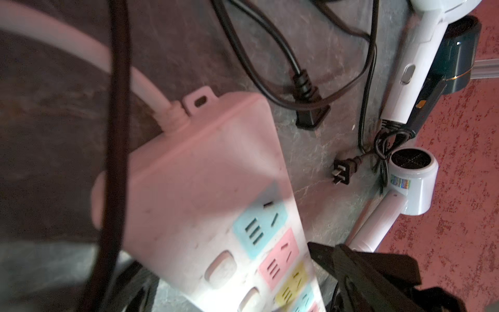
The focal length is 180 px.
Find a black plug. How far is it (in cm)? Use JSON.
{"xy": [345, 167], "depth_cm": 20.0}
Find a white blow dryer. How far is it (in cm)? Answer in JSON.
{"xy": [439, 12], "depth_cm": 21.6}
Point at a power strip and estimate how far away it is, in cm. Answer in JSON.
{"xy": [214, 230], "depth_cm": 7.8}
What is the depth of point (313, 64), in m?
0.145
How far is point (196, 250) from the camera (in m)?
0.074
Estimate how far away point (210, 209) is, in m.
0.074
